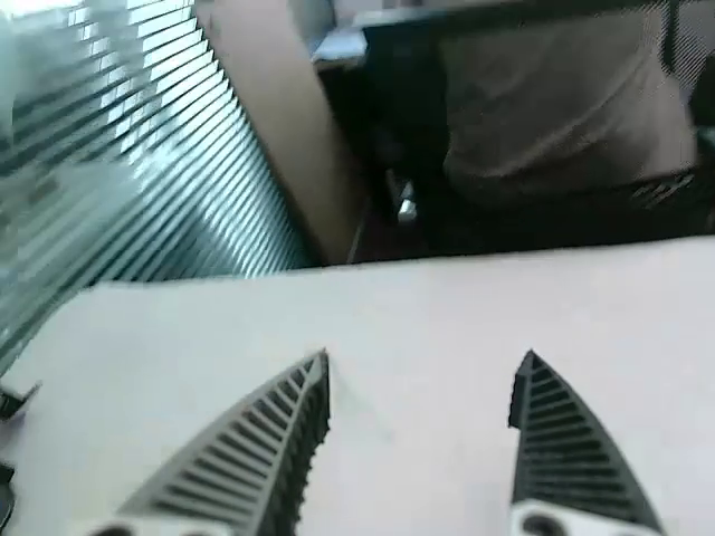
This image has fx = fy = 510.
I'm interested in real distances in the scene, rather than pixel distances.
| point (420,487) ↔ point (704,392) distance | 16.6 centimeters |
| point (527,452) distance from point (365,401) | 23.6 centimeters |
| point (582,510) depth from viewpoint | 7.9 centimeters |
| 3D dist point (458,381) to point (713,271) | 18.4 centimeters |
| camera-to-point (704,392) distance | 28.2 centimeters |
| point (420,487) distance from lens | 28.0 centimeters |
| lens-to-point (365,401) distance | 32.2 centimeters |
